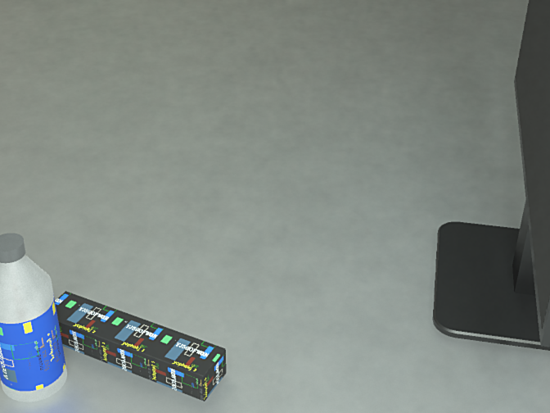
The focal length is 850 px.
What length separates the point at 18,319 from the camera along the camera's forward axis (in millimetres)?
789

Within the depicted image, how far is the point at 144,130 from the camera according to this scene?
1328 millimetres

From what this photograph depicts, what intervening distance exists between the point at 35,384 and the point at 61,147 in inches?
20.62

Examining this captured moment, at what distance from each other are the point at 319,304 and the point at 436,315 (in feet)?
0.437

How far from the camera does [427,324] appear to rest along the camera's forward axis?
37.54 inches

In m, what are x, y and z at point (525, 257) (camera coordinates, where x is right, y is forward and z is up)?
(0.282, 0.957, -0.058)

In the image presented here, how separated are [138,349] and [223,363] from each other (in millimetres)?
87

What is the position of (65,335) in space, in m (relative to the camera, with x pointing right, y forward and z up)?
(-0.225, 0.904, -0.138)

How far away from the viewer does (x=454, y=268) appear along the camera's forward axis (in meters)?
1.024

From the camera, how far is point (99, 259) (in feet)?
3.436

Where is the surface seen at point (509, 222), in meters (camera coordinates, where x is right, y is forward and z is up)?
(0.310, 1.124, -0.021)

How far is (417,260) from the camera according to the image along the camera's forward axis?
1.052m

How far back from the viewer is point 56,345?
2.751 ft

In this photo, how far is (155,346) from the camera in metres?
0.866

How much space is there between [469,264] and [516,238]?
8.9cm

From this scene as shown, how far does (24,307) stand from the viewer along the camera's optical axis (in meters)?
0.785
